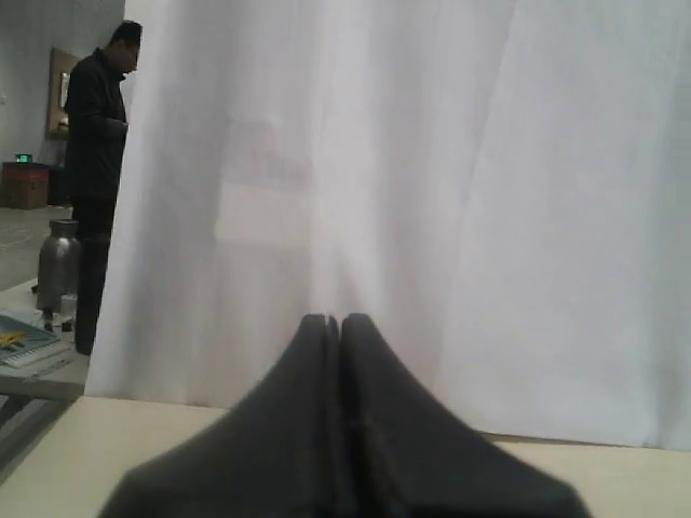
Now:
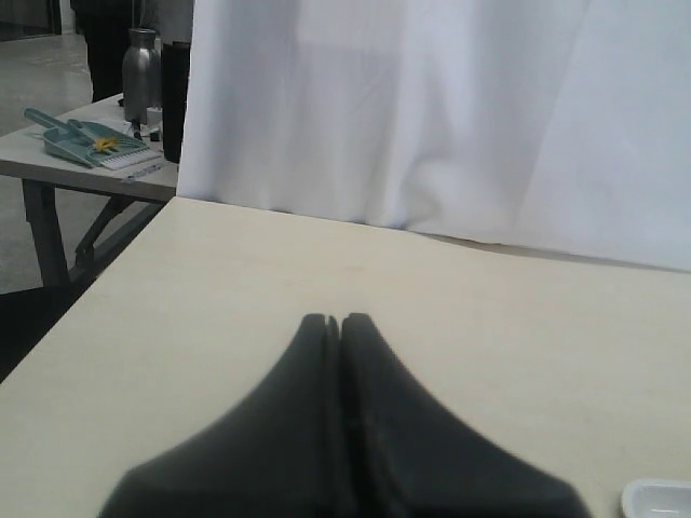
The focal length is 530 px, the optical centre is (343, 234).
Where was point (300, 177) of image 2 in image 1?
[218, 367]
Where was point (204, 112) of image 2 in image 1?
[120, 308]
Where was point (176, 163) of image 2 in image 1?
[87, 357]
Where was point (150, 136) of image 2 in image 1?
[62, 326]
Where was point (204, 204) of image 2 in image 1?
[115, 402]
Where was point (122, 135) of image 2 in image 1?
[31, 328]
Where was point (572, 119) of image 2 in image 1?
[471, 301]
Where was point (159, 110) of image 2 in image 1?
[74, 298]
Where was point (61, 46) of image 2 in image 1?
out of view
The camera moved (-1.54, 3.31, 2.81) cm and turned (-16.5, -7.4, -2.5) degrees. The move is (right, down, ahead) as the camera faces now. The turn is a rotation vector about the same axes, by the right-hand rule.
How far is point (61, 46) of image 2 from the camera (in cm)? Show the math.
Same point in image 1: out of view, so can't triangulate
Depth ≈ 382.0 cm
